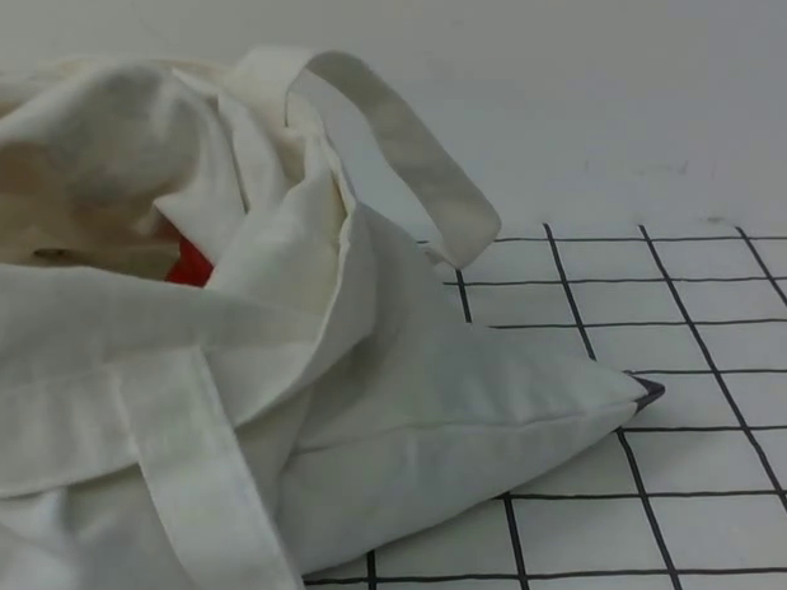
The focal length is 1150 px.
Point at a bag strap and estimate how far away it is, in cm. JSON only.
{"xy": [215, 518], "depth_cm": 29.1}
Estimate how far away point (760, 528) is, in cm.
38.6
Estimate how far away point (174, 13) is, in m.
0.484
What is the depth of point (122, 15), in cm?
48.4
